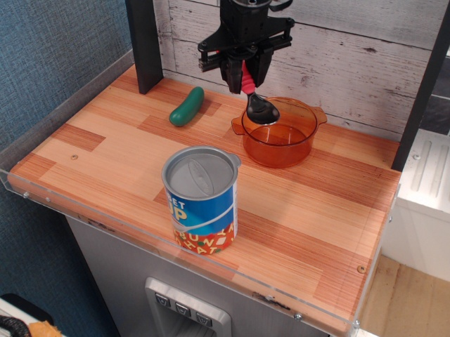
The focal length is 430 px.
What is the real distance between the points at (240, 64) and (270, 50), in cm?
3.4
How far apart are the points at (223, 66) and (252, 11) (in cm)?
6.6
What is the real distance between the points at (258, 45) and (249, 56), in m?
0.014
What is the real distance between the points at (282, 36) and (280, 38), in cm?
0.5
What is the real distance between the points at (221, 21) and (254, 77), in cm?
7.3
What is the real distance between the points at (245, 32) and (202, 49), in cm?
4.3
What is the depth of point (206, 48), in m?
0.402
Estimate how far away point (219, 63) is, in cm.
42.3
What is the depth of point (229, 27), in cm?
41.3
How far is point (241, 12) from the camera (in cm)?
37.8
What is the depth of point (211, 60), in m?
0.419
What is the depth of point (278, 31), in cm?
41.9
